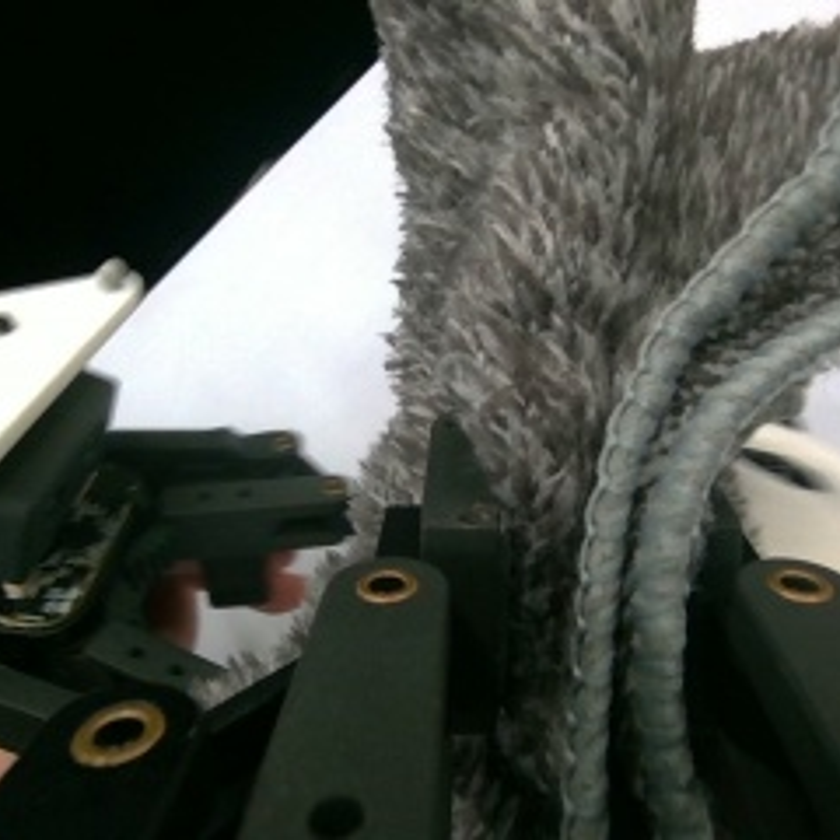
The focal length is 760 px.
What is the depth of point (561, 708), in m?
0.08
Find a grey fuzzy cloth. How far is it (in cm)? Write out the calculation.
Pixel: (684, 208)
Opposite edges: (640, 796), (712, 54)
Apparent size = √((712 − 640)² + (796 − 54)²) = 745 px
Actual size ≈ 8.3 cm
Depth = focal length × actual size ÷ apparent size = 760 × 8.3 ÷ 745 = 8.5 cm
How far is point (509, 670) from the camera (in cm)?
8.6
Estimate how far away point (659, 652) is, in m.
0.07
